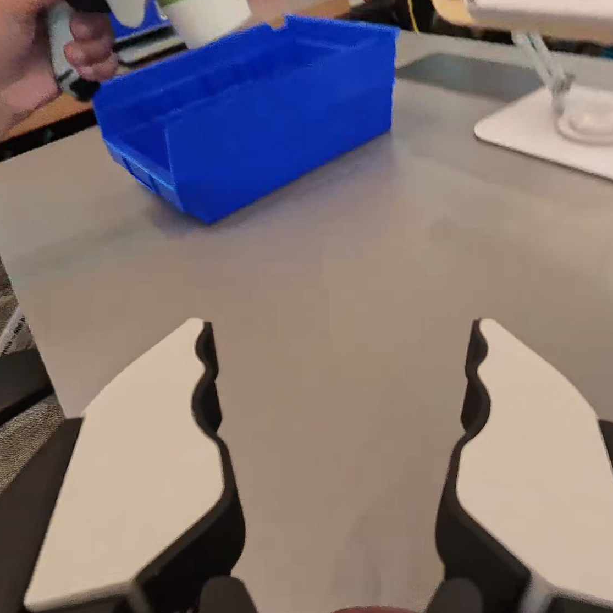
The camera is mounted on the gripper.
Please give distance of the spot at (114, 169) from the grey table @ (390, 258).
43.5 centimetres
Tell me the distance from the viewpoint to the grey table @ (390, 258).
38.0 centimetres
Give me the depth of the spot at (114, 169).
63.7 centimetres
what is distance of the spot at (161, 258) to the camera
45.1 centimetres
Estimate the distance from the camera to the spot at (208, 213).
46.7 centimetres
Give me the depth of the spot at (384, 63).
50.6 centimetres
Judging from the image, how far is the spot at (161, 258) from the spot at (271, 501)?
28.6 centimetres
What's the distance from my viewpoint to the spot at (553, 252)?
34.2 centimetres
